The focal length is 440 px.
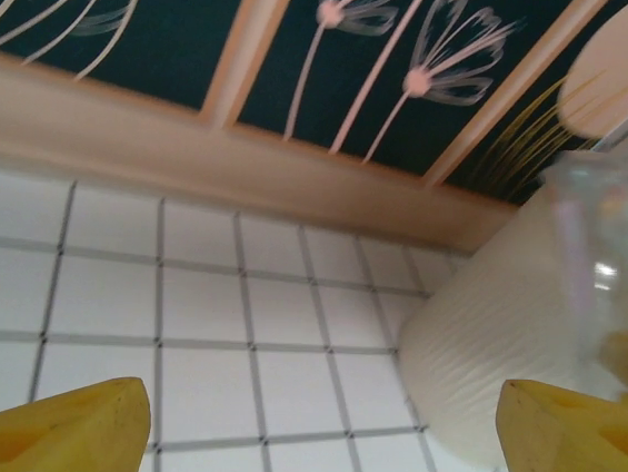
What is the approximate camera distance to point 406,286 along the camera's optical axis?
2.232 feet

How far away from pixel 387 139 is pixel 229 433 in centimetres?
42.1

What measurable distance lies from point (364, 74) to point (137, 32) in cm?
25.3

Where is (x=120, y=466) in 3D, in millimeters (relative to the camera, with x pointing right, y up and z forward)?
(-37, -44, 83)

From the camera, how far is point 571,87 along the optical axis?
60.7cm

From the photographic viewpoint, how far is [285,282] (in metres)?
0.569

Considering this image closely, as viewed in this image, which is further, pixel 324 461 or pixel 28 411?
pixel 324 461

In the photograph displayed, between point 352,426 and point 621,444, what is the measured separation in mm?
445

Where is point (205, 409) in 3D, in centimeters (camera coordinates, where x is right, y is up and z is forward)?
(-10.4, -16.4, 41.5)

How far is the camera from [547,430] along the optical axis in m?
0.074

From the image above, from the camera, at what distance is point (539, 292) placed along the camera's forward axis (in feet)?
1.286

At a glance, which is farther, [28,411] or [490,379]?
[490,379]

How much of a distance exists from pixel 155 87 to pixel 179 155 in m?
0.097

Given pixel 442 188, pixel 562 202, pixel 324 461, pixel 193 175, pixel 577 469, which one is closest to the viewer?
pixel 577 469

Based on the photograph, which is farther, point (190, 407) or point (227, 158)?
point (227, 158)

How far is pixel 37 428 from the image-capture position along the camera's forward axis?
0.070 m

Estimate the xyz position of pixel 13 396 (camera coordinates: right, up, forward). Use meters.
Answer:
(-0.241, -0.129, 0.350)

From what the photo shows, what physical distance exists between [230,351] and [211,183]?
0.802ft

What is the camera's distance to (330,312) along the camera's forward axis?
1.874ft

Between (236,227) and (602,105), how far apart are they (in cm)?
56.7

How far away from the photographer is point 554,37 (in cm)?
54.0

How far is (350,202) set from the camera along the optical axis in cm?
69.6

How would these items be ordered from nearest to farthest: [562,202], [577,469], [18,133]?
[577,469] < [562,202] < [18,133]
